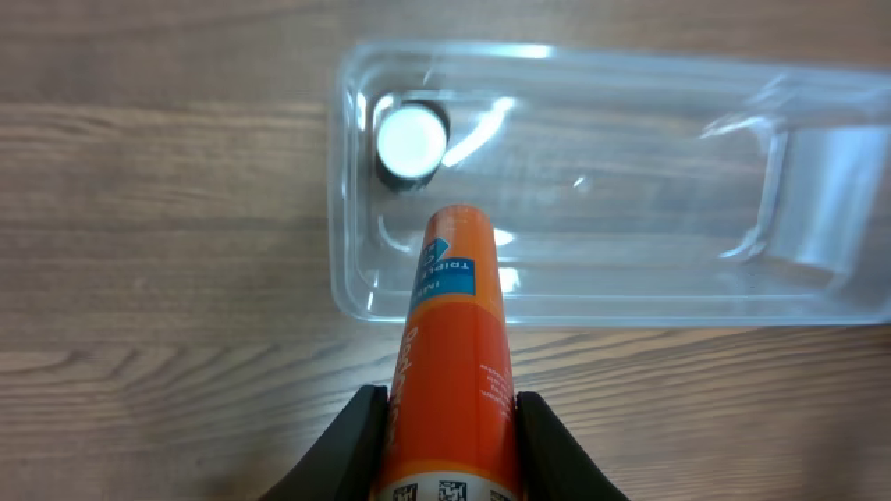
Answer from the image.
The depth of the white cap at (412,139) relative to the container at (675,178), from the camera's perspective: closer.
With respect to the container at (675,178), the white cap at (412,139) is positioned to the left in the frame.
